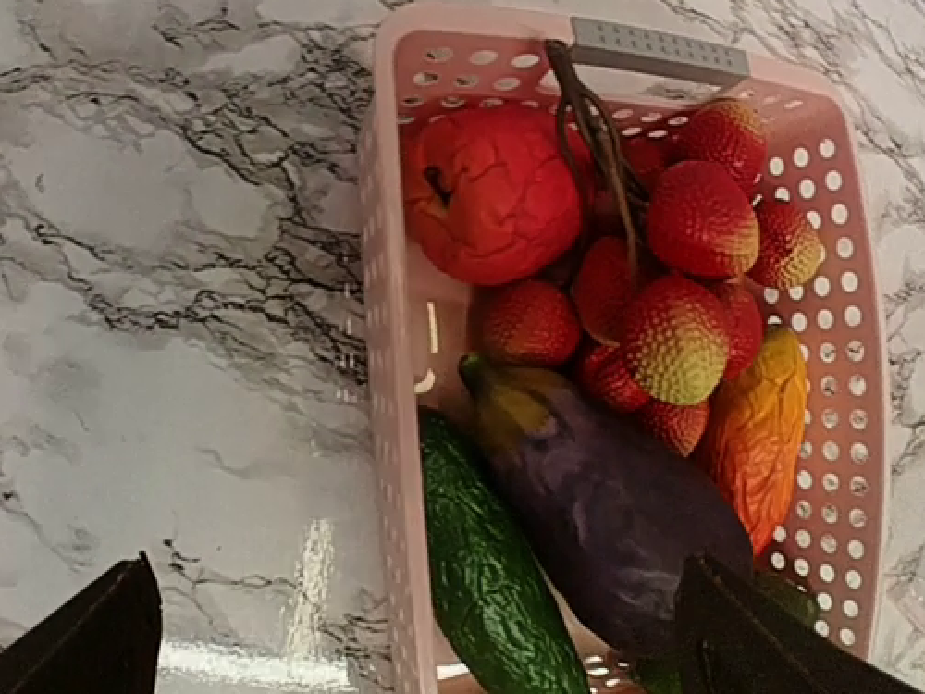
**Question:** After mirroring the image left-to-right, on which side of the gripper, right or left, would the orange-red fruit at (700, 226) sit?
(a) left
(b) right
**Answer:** a

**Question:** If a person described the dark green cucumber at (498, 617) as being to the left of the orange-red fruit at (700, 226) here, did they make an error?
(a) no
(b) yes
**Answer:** a

